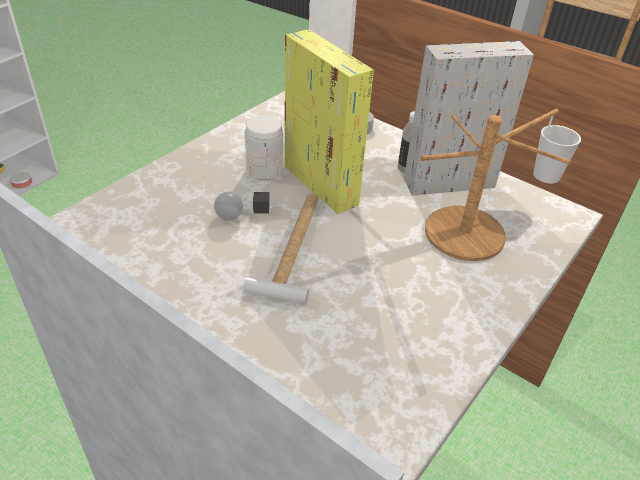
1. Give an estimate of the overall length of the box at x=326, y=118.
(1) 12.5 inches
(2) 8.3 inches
1
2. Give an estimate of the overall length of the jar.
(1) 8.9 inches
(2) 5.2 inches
2
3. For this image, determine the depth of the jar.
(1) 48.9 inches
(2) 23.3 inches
1
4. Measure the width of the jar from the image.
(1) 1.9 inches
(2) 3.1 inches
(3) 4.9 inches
2
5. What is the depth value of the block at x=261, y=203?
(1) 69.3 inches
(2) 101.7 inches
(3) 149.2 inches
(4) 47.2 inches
4
